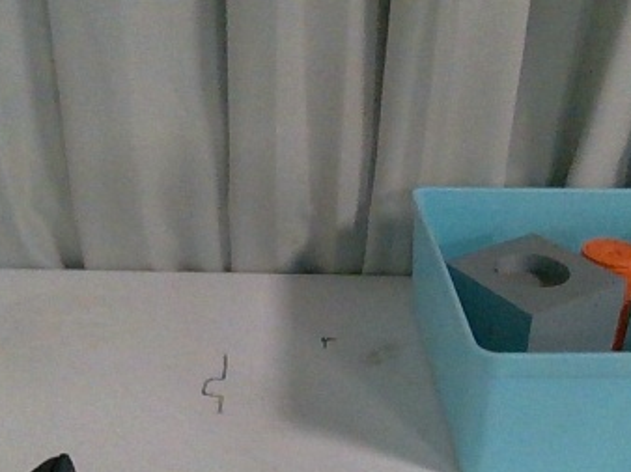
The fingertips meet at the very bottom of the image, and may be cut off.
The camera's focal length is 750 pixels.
gripper advance to level with the blue box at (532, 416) (cm) = 26
end effector lateral offset to the blue box (cm; count right as positive) = +13
